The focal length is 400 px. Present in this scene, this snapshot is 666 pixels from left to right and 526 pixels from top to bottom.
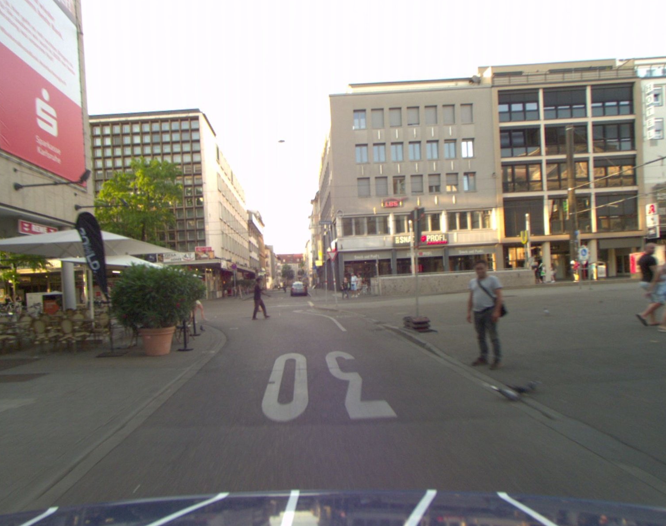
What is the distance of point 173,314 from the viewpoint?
773 cm

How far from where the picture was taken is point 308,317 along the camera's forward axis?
16.3 meters

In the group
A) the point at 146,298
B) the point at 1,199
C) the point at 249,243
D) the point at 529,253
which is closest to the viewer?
the point at 146,298

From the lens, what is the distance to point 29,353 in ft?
30.5

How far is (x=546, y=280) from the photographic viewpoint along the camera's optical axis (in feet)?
119

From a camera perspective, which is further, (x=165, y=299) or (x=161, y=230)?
(x=161, y=230)

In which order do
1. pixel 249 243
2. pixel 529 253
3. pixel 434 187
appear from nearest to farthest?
pixel 529 253
pixel 434 187
pixel 249 243

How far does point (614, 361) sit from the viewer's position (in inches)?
274

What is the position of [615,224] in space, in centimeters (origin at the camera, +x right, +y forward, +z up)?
(2608, 4087, 345)

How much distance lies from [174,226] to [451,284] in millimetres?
22670

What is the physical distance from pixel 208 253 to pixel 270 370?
3051 cm

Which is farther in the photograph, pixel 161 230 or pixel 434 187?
pixel 434 187

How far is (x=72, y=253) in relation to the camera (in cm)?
1190

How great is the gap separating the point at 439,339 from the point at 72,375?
760 cm

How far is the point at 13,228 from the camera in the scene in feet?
42.8

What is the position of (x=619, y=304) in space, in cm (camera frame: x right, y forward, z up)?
(946, 1448, -144)

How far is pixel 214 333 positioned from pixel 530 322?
30.7 ft

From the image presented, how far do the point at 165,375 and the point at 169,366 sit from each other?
95 cm

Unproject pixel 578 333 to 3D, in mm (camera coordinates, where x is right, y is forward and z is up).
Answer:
(5387, 9484, -1595)

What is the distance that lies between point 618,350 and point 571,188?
31652mm

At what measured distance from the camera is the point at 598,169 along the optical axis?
1798 inches

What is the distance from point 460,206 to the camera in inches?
1555
